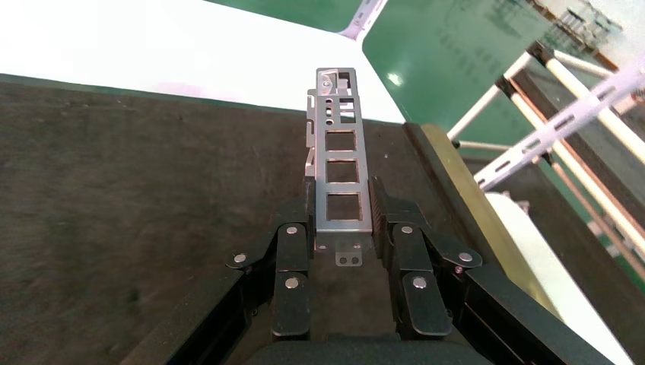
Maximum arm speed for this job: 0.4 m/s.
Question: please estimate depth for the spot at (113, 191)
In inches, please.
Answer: 8.2 inches

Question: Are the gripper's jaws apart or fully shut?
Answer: The jaws are apart, with a gap between them.

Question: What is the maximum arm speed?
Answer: 0.4 m/s

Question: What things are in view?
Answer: A black gripper, a slotted metal part, a dark surface, a white panel, white tube framing and a green floor are in view.

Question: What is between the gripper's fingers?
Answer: A slotted grey metal bracket

